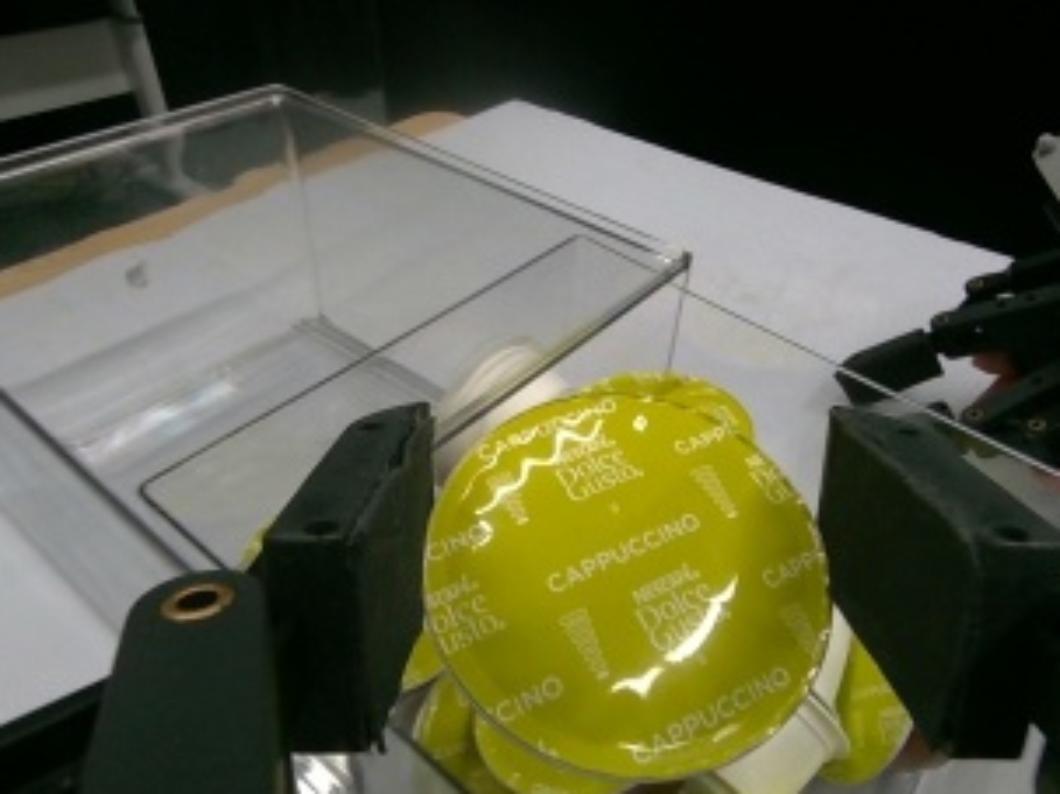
Input: What's the grasp width for the yellow-lidded Cappuccino coffee capsule?
Output: 4.3 centimetres
